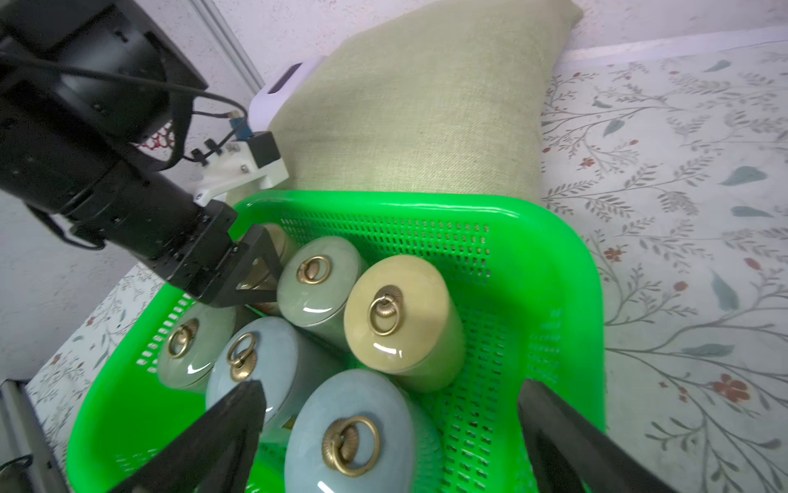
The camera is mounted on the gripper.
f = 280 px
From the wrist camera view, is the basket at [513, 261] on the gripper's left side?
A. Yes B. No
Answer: B. No
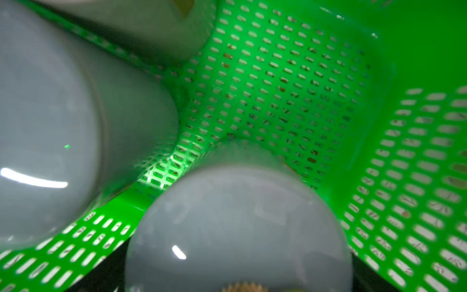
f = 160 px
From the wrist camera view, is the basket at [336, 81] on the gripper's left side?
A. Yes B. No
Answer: B. No
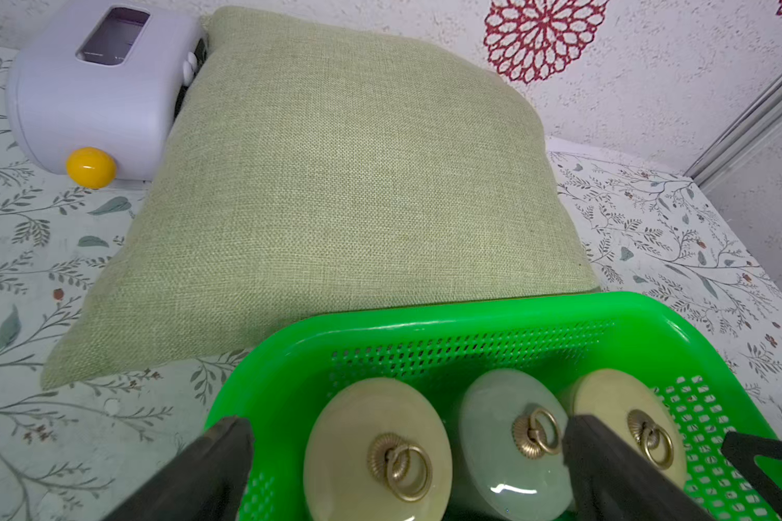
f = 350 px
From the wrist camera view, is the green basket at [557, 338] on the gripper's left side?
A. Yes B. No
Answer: B. No
